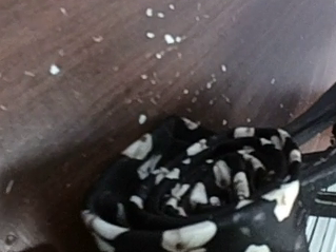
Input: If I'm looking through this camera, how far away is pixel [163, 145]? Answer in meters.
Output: 0.135
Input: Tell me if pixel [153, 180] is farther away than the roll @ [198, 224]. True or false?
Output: true
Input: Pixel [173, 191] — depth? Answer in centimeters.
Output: 11.0
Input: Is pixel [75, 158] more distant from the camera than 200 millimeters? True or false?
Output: false
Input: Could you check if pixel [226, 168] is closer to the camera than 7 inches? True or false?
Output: true
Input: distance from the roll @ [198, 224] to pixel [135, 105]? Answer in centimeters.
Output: 6.6
